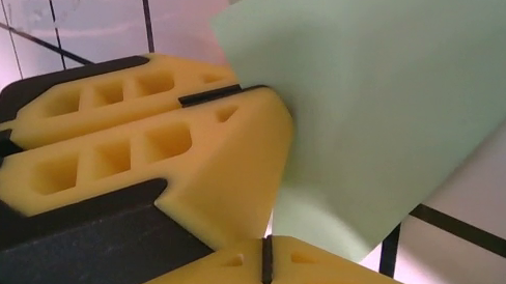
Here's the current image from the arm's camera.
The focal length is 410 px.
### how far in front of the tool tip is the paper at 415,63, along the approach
0.7 cm

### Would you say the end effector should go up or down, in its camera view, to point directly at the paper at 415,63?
Up

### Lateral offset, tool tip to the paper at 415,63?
Right 2.8 cm

